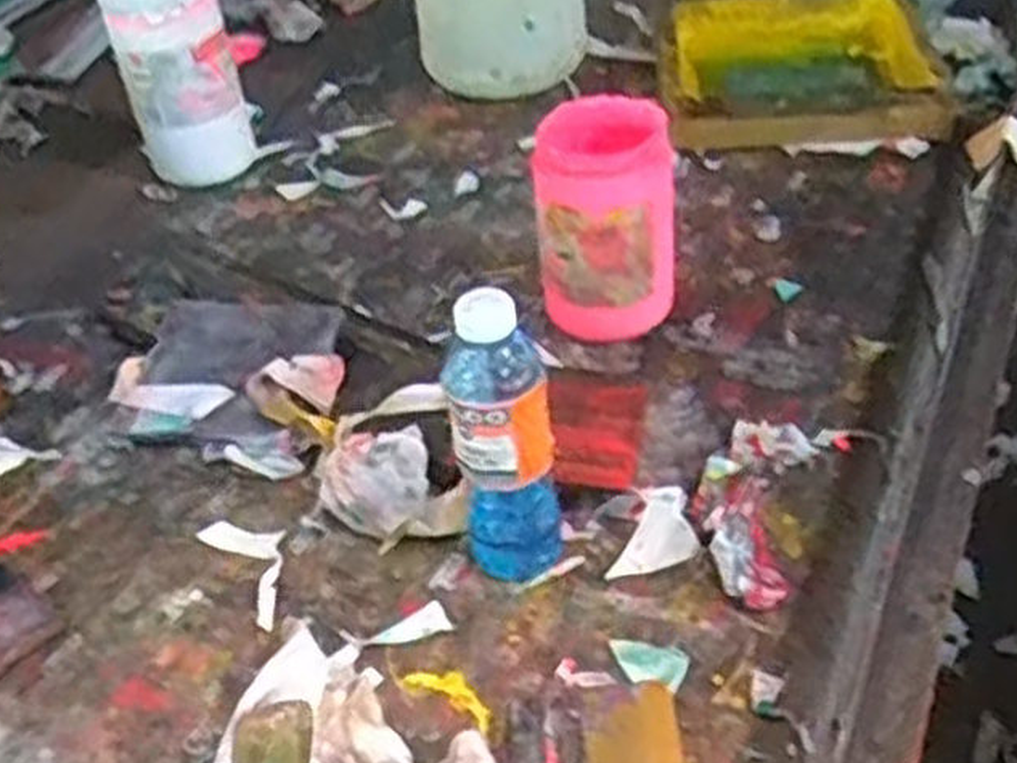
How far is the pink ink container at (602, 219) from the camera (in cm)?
87.1
